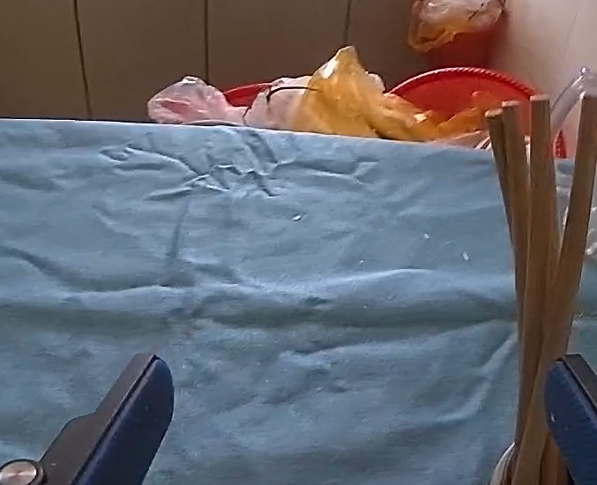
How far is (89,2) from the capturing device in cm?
127.2

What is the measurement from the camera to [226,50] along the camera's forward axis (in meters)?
1.37

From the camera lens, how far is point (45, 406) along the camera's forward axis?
278 millimetres

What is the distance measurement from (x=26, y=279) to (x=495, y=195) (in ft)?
1.24

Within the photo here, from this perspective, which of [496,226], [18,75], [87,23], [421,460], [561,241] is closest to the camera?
[561,241]

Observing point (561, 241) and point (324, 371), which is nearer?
point (561, 241)

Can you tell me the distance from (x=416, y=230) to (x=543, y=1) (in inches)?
29.82

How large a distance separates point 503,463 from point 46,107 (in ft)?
5.38

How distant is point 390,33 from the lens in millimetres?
1320

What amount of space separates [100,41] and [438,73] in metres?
0.97

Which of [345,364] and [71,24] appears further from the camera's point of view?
[71,24]

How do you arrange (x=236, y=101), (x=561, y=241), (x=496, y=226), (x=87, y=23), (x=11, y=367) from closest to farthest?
(x=561, y=241) → (x=11, y=367) → (x=496, y=226) → (x=236, y=101) → (x=87, y=23)

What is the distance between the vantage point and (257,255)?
37.6cm

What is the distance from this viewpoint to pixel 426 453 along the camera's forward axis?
0.901 feet

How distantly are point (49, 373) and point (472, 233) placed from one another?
317 millimetres

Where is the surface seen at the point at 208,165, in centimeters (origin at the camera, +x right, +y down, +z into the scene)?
(-7.5, -6.3, 44.5)

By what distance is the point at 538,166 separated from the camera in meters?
0.13

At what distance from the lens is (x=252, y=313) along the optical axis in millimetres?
339

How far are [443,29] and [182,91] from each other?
0.60 metres

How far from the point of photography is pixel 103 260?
363 millimetres

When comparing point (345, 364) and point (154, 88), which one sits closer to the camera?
point (345, 364)

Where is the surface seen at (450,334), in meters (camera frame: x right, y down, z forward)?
(0.096, 0.060, 0.333)

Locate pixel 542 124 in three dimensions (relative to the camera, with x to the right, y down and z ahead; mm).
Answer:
(62, -30, 125)
